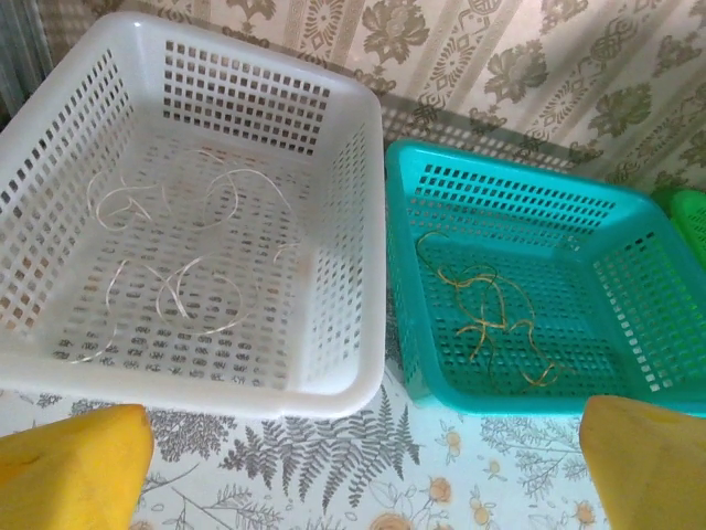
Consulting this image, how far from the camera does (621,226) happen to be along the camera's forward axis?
20.37 inches

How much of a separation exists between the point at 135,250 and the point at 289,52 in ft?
0.840

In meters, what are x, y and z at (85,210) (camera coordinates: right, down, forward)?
(-0.228, -0.046, 0.357)

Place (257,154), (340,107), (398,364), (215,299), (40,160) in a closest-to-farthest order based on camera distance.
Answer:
1. (40,160)
2. (215,299)
3. (398,364)
4. (340,107)
5. (257,154)

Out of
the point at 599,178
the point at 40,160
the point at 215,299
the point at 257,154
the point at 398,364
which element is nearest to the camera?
the point at 40,160

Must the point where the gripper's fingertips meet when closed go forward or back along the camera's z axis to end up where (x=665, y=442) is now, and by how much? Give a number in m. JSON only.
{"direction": "back", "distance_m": 0.024}

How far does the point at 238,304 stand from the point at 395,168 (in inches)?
7.22

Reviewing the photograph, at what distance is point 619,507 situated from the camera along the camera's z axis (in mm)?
82

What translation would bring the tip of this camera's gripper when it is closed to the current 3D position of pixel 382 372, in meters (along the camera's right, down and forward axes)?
(0.014, 0.032, 0.175)

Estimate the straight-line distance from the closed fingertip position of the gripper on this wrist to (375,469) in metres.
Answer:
0.275

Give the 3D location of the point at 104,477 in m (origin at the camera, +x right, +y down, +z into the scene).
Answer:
(-0.047, 0.040, 0.080)

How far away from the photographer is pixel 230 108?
45.4 centimetres

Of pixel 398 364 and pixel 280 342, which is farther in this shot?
pixel 398 364

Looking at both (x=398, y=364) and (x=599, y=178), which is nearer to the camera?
(x=398, y=364)

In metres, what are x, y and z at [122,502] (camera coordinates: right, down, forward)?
(-0.047, 0.048, 0.086)

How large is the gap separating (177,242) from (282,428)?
19.0cm

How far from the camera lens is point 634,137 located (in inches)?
20.49

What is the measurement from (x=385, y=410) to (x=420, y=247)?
188 mm

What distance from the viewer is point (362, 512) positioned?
0.317m

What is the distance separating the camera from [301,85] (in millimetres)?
439

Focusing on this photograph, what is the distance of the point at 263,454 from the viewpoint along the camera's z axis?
0.318 metres

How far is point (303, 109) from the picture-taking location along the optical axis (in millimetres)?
456

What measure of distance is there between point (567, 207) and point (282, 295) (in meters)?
0.343

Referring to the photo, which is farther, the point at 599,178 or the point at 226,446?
the point at 599,178

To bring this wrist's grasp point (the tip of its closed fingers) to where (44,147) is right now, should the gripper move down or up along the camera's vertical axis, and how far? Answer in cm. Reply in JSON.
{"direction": "up", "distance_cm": 11.9}

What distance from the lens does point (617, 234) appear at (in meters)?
0.522

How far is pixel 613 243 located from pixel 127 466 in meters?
0.575
